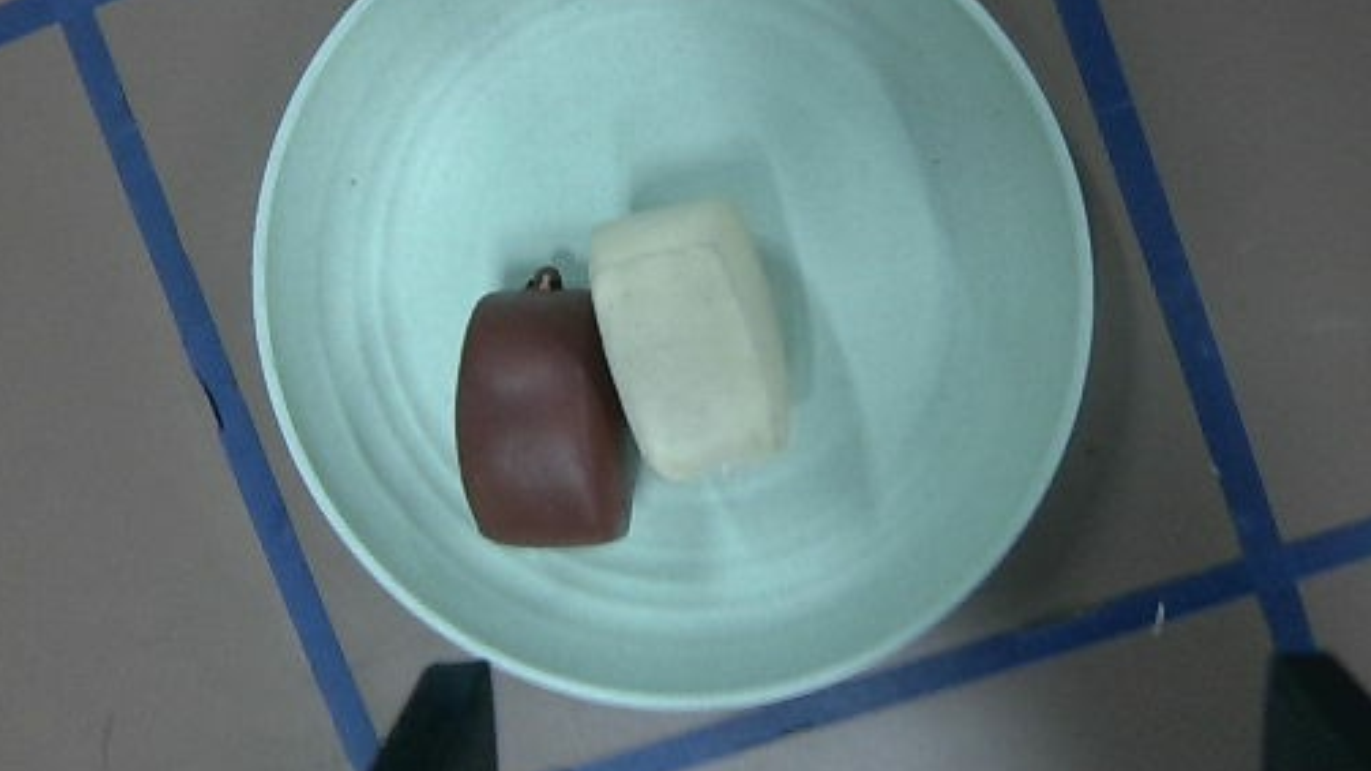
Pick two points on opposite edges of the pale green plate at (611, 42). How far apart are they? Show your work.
Actual span: about 19.8 cm
Edges: (257, 287), (1091, 287)
Span in the image = 1091 - 257 = 834 px
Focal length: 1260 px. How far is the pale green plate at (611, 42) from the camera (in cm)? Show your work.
Distance from the camera = focal length * actual span / span in the image = 1260 * 19.8 / 834 = 29.9 cm
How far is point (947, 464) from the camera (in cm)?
31.2
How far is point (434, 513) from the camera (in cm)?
32.3
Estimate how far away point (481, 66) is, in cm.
31.5
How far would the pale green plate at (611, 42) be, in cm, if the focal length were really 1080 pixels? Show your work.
Distance from the camera = focal length * actual span / span in the image = 1080 * 19.8 / 834 = 25.6 cm
